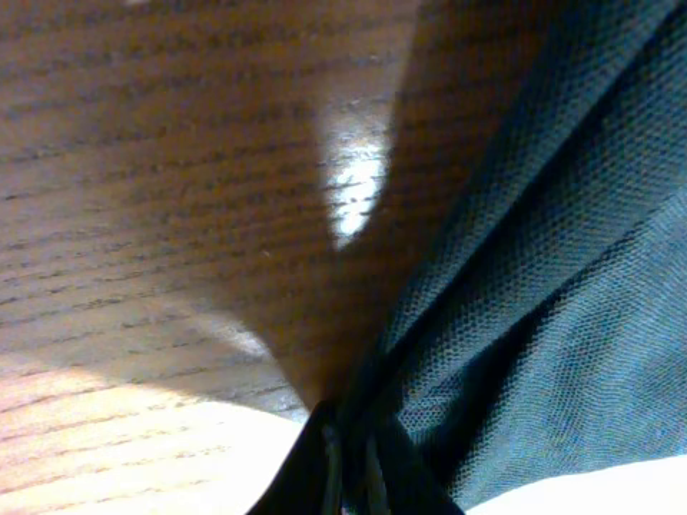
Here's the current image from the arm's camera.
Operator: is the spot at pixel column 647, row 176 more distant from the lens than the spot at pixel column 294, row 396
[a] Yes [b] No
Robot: [b] No
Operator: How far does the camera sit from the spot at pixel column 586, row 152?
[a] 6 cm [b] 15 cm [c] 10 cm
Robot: [a] 6 cm
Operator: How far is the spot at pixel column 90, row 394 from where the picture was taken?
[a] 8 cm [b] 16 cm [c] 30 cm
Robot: [a] 8 cm
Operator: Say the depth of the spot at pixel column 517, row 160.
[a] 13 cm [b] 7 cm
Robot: [b] 7 cm
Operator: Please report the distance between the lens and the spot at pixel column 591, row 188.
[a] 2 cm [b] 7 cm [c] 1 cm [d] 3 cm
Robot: [b] 7 cm
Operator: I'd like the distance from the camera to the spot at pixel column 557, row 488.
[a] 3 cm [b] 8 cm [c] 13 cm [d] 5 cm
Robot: [c] 13 cm
